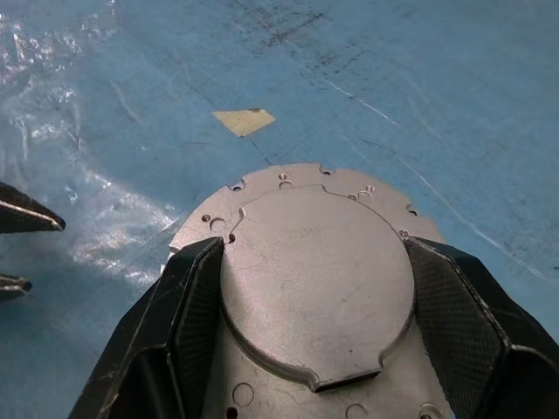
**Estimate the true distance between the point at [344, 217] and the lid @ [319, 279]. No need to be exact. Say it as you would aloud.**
one inch

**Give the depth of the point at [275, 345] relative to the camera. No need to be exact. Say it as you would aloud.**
three inches

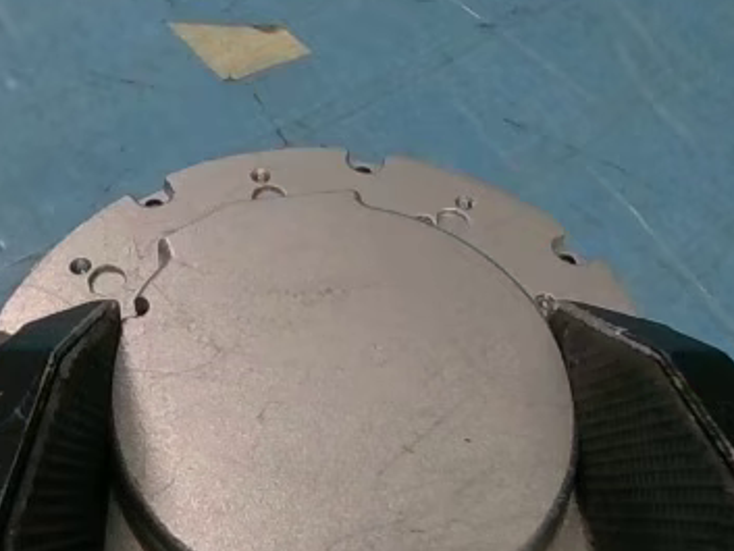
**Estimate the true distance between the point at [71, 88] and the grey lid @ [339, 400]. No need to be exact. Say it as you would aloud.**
five inches

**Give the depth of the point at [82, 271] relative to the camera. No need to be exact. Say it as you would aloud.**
four inches

